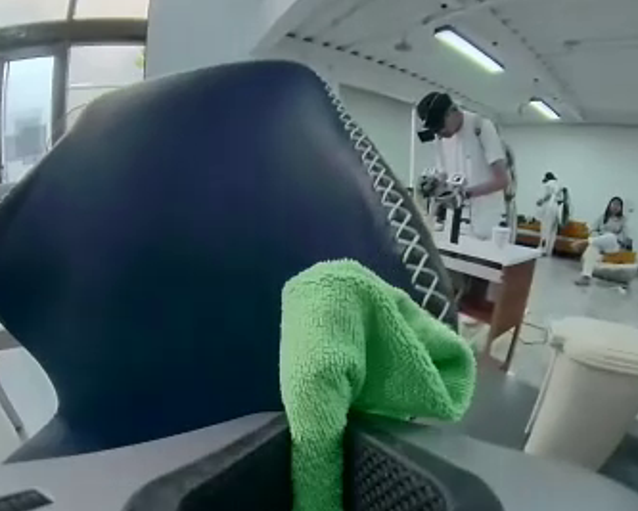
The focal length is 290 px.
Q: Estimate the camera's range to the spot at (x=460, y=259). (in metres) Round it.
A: 1.2m
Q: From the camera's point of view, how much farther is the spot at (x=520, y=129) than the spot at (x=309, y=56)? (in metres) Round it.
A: 1.5m
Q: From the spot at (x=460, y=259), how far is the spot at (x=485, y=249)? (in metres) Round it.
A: 0.1m
